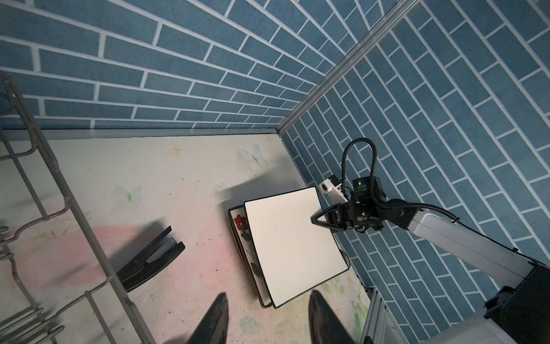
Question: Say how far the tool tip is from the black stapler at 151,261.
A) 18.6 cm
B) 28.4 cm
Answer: B

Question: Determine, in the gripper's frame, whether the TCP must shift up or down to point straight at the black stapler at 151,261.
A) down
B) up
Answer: A

